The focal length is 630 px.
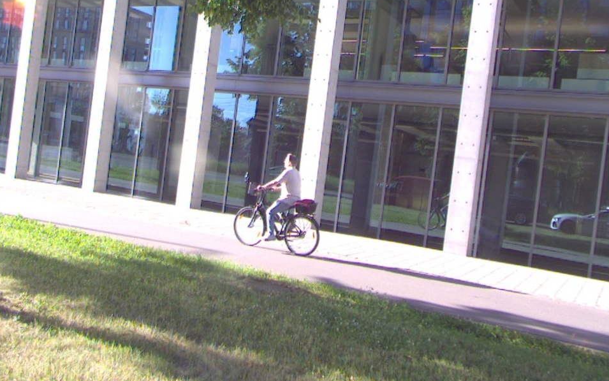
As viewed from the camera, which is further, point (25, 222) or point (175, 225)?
point (175, 225)

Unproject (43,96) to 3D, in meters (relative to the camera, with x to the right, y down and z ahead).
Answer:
(-10.96, -3.76, 25.60)

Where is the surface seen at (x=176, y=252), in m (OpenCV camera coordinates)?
(-1.95, 0.90, 9.44)

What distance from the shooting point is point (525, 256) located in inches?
664

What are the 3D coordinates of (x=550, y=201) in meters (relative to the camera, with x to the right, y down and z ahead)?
(5.65, 0.24, 14.97)

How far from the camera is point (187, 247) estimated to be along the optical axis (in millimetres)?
10718

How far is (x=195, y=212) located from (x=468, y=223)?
694 centimetres

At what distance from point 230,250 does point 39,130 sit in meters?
17.9

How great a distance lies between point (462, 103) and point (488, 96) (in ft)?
2.01

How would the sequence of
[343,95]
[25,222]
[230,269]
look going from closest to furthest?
[230,269]
[25,222]
[343,95]

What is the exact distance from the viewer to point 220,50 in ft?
57.3

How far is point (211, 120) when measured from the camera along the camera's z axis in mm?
17544

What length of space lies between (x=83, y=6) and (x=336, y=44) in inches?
523

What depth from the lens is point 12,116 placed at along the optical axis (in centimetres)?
2062

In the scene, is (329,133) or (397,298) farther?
(329,133)

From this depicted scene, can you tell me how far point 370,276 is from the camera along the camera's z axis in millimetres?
9996

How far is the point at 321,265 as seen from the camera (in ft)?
34.8

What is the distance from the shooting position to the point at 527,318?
8.36 metres

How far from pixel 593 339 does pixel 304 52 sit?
28.1m

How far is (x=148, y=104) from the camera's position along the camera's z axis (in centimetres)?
2040

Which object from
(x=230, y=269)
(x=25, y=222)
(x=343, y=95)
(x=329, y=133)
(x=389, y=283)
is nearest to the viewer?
(x=230, y=269)

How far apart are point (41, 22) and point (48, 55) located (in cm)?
517

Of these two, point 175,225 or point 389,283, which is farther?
point 175,225
